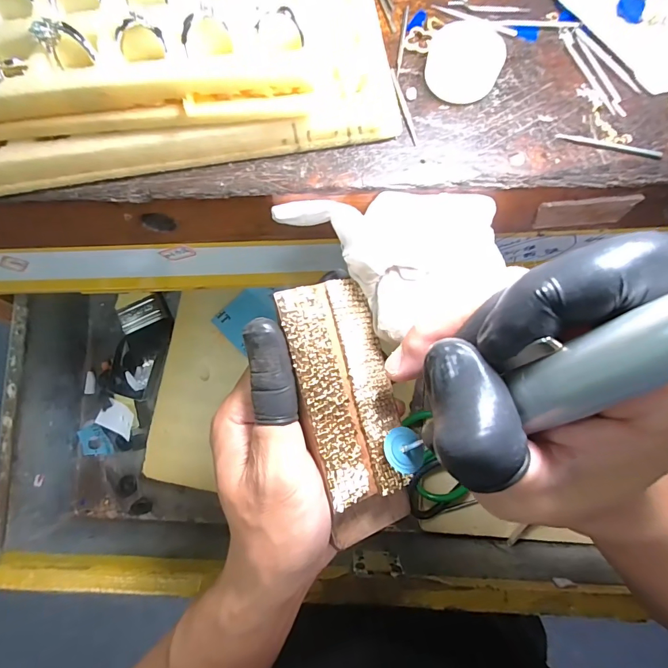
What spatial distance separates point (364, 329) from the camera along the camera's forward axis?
18.5 cm

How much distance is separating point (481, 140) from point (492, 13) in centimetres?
7.5

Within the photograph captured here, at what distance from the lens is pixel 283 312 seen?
0.169m

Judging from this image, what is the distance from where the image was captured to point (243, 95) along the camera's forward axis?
146 millimetres

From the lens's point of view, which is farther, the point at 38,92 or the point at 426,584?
the point at 426,584

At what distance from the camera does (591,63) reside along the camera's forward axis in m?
0.176

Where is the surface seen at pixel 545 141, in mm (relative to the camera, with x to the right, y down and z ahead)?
(94, -86, 167)

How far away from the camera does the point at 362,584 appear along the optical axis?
0.297 metres

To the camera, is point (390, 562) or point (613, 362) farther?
point (390, 562)

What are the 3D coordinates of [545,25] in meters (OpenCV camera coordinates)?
(0.102, -0.149, 0.182)

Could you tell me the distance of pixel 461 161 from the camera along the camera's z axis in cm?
16.6

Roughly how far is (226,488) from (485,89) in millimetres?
217

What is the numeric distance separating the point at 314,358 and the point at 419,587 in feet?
0.802

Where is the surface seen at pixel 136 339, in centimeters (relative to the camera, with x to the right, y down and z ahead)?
(-21.4, 0.6, 40.6)

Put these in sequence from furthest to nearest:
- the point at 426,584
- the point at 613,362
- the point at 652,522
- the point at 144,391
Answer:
the point at 144,391, the point at 426,584, the point at 652,522, the point at 613,362

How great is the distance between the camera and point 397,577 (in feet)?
0.992

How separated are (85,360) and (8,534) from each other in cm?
17.0

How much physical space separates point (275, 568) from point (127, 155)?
0.189 m

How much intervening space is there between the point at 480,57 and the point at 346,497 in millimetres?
207

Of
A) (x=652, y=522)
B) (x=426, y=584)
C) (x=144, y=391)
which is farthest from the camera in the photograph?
(x=144, y=391)

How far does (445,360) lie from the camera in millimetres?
115

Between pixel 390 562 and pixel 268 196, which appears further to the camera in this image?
pixel 390 562

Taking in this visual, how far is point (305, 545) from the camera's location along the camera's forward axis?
163 millimetres
